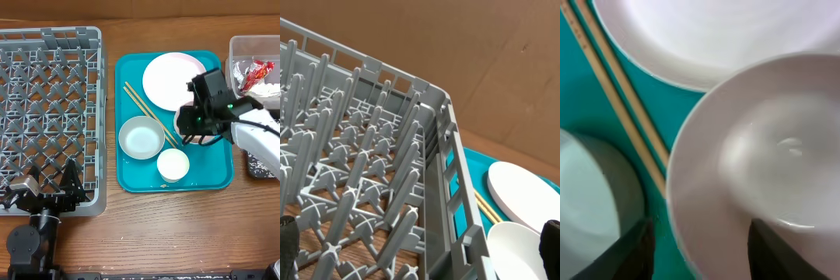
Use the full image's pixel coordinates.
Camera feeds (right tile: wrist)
Q1. From the wrist camera view, how far is the white bowl @ (795,164) from the fingertips? Answer in centimeters.
A1. 7.3 cm

